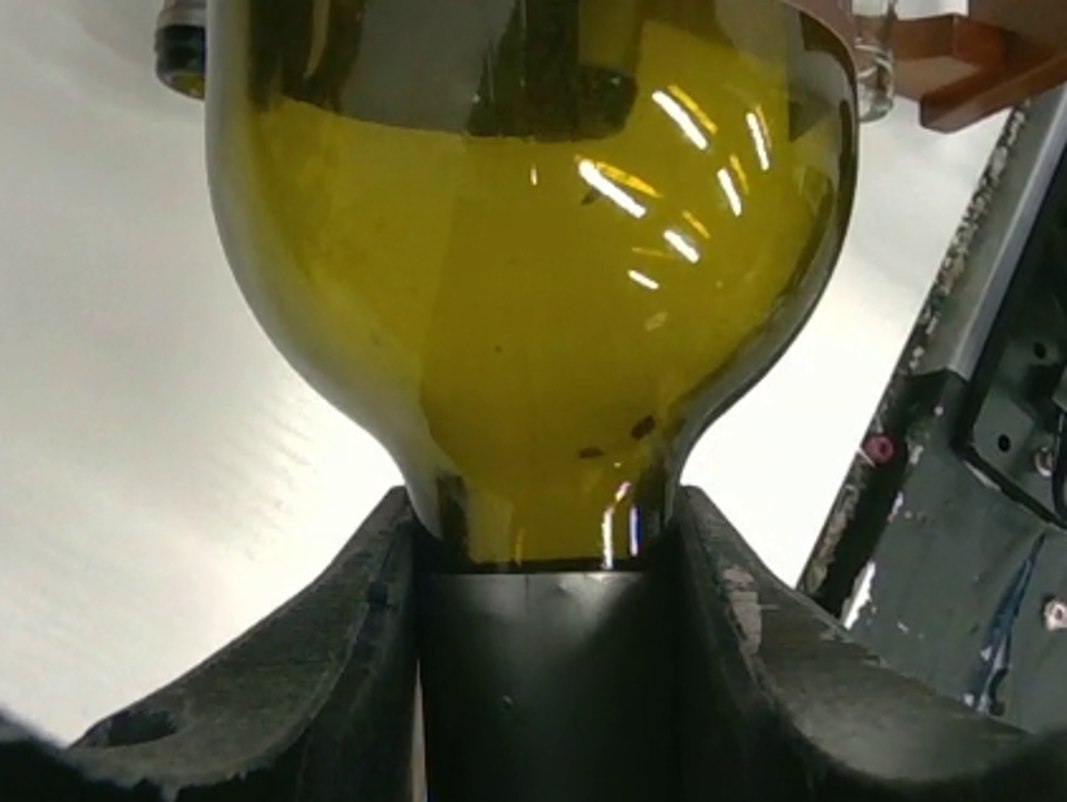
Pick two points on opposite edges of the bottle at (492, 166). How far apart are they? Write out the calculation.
True size ≈ 6.9 cm
Opposite edges: (211, 166), (853, 166)
Size in pixels = 853 − 211 = 642 px
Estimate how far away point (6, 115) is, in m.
0.277
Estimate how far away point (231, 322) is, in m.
0.293
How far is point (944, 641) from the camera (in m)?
0.374
